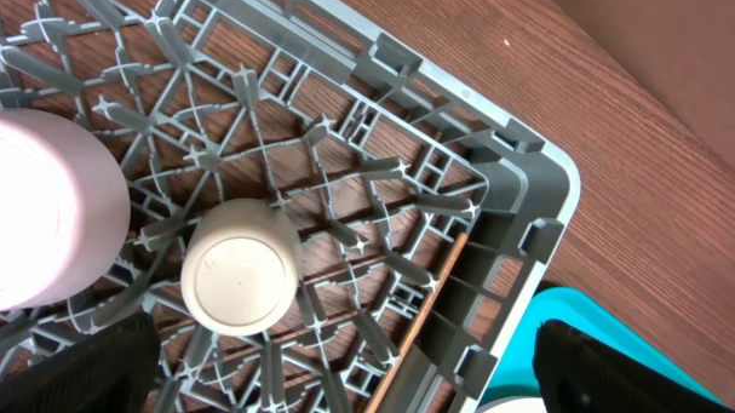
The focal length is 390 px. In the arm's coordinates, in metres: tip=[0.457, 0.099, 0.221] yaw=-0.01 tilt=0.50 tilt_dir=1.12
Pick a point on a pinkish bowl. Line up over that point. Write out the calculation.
Pinkish bowl: pixel (27, 207)
Where the gripper would land: (298, 261)
Gap right in the image ≈ -0.131 m
Gap up in the image ≈ 0.026 m
Image right, in the arm's axes = (cos(yaw), sin(yaw)) = (cos(-0.01), sin(-0.01)) = (1.000, -0.010)
Image up, in the arm's axes = (-sin(yaw), cos(yaw)) = (0.010, 1.000)
Move = gap right × image right + gap up × image up = -0.131 × (1.000, -0.010) + 0.026 × (0.010, 1.000) = (-0.131, 0.027) m
Goal = tip + move = (0.457, 0.099) + (-0.131, 0.027) = (0.326, 0.126) m
Distance to move = √((-0.131)² + 0.027²) = 0.134 m
Already lined up (within 0.02 m)? 0.134 ≥ 0.02, so no
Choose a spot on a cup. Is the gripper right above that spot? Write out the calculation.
Cup: pixel (239, 268)
Where the gripper would land: (298, 261)
Gap right in the image ≈ -0.029 m
Gap up in the image ≈ -0.002 m
Image right, in the arm's axes = (cos(yaw), sin(yaw)) = (cos(-0.01), sin(-0.01)) = (1.000, -0.010)
Image up, in the arm's axes = (-sin(yaw), cos(yaw)) = (0.010, 1.000)
Move = gap right × image right + gap up × image up = -0.029 × (1.000, -0.010) + (-0.002) × (0.010, 1.000) = (-0.029, -0.002) m
Goal = tip + move = (0.457, 0.099) + (-0.029, -0.002) = (0.428, 0.097) m
Distance to move = √((-0.029)² + (-0.002)²) = 0.029 m
Lined up (within 0.02 m)? 0.029 ≥ 0.02, so no
